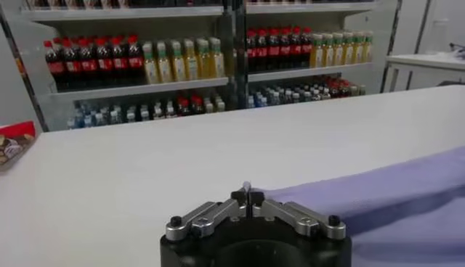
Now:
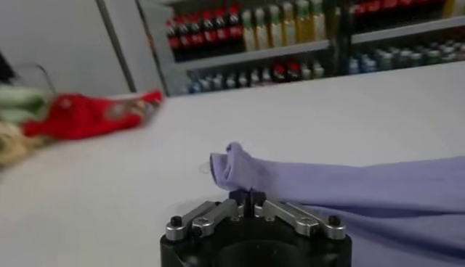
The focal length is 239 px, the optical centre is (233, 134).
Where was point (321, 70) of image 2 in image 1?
[223, 104]
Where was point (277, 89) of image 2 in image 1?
[187, 121]
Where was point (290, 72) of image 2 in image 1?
[194, 106]
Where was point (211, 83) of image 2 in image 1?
[106, 116]
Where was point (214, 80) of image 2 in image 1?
[110, 112]
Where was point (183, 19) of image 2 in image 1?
[70, 43]
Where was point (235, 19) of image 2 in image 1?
[135, 49]
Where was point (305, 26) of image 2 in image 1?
[206, 63]
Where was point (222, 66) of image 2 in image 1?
[120, 97]
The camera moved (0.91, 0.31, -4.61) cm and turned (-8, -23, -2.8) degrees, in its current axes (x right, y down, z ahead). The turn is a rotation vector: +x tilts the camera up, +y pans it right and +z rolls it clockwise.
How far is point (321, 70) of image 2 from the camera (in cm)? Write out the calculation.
Match in image 1: (223, 104)
Lens distortion: small
Without the rotation = (223, 104) rotated by (8, 23, 2.8) degrees = (327, 67)
Disparity in x = 327 - 321 = 6 px, too small to triangulate
Depth by eye: about 130.4 cm
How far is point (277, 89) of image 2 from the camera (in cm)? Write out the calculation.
Match in image 1: (187, 121)
Lens distortion: small
Without the rotation = (187, 121) rotated by (8, 23, 2.8) degrees = (286, 87)
Disparity in x = 286 - 277 = 9 px, too small to triangulate
Depth by eye: about 54.8 cm
